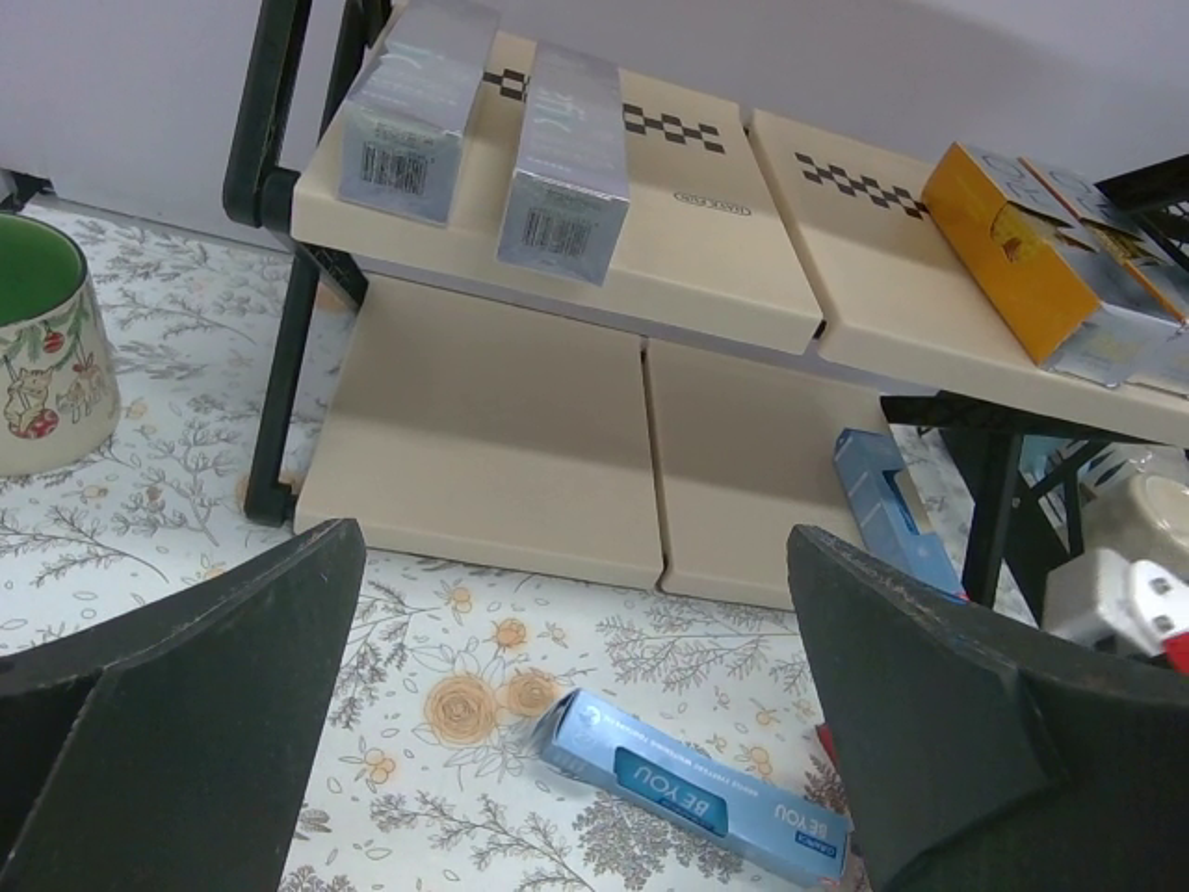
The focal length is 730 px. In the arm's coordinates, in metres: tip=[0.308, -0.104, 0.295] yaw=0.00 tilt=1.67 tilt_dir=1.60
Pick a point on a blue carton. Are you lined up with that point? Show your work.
Blue carton: at (591, 742)
Where the gripper would land if lowered vertically: below the image
Offset right in the image ≈ 0.081 m
Offset up in the image ≈ 0.065 m
Image right, in the arm's axes = (cos(yaw), sin(yaw)) = (cos(0.00), sin(0.00)) = (1.000, 0.000)
Image up, in the arm's axes = (-sin(yaw), cos(yaw)) = (0.000, 1.000)
Move = offset right × image right + offset up × image up = 0.081 × (1.000, 0.000) + 0.065 × (0.000, 1.000) = (0.081, 0.065) m
New position = tip + move = (0.308, -0.104) + (0.081, 0.065) = (0.389, -0.039) m
Length of the move = √(0.081² + 0.065²) = 0.104 m
Lined up (within 0.02 m)? 0.104 ≥ 0.02, so no
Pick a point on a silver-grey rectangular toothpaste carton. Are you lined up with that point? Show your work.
Silver-grey rectangular toothpaste carton: at (567, 196)
Where the gripper would land if lowered vertically: below the image
Offset right in the image ≈ -0.005 m
Offset up in the image ≈ 0.153 m
Image right, in the arm's axes = (cos(yaw), sin(yaw)) = (cos(0.00), sin(0.00)) = (1.000, 0.000)
Image up, in the arm's axes = (-sin(yaw), cos(yaw)) = (0.000, 1.000)
Move = offset right × image right + offset up × image up = -0.005 × (1.000, 0.000) + 0.153 × (0.000, 1.000) = (-0.005, 0.153) m
New position = tip + move = (0.308, -0.104) + (-0.005, 0.153) = (0.303, 0.049) m
Length of the move = √((-0.005)² + 0.153²) = 0.153 m
Lined up (within 0.02 m)? 0.153 ≥ 0.02, so no
